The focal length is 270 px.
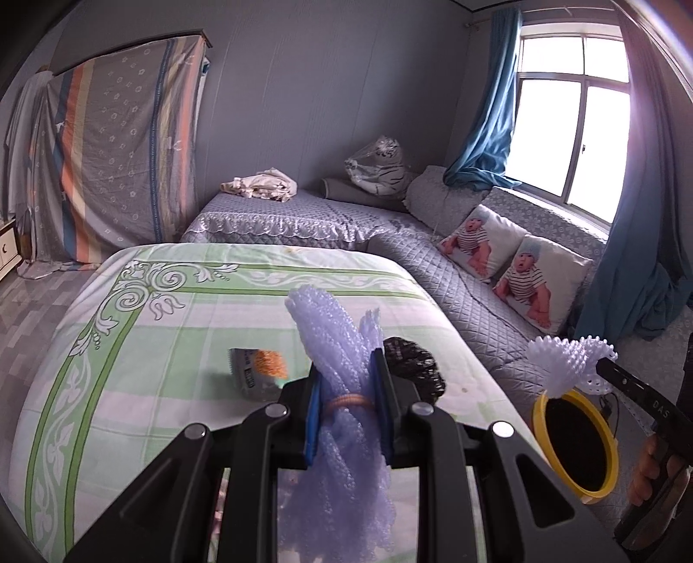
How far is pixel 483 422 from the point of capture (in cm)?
28.7

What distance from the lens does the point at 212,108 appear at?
154.3cm

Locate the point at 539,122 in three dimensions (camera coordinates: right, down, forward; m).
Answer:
(1.501, -1.339, 1.326)

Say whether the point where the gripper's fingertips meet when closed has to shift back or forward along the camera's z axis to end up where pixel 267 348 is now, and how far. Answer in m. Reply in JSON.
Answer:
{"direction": "forward", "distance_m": 0.217}

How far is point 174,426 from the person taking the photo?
213 millimetres

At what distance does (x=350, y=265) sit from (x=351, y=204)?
4.897 feet

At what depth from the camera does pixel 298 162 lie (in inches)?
79.24

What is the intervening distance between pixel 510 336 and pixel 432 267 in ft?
1.547

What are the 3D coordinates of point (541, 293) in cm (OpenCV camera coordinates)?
(80.2, -0.3, 88.6)

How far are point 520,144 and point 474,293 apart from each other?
158.5cm

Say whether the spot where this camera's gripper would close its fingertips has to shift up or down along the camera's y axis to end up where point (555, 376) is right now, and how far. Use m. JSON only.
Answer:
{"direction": "down", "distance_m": 0.024}

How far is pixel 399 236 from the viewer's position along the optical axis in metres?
1.402

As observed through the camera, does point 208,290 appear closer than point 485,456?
No

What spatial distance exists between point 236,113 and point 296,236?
1346mm

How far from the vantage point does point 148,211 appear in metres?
1.372

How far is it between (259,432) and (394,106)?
257.9 centimetres

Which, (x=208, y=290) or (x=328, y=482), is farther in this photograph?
(x=208, y=290)

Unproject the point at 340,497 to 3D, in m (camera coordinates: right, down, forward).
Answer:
(-0.002, 0.065, 0.067)

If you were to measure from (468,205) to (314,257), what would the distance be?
1.407m

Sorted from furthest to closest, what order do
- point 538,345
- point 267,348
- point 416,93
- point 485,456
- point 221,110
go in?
point 416,93 > point 221,110 > point 267,348 > point 538,345 > point 485,456

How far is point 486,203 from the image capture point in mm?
1446

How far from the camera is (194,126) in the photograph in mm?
1341

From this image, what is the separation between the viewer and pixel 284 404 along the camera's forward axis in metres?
0.081

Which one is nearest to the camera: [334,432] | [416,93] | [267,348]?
[334,432]

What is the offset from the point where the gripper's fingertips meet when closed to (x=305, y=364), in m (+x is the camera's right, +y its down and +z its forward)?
(-0.055, 0.056, 0.209)

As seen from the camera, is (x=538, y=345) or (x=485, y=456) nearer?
(x=485, y=456)

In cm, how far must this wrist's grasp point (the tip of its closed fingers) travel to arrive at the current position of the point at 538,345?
14.9
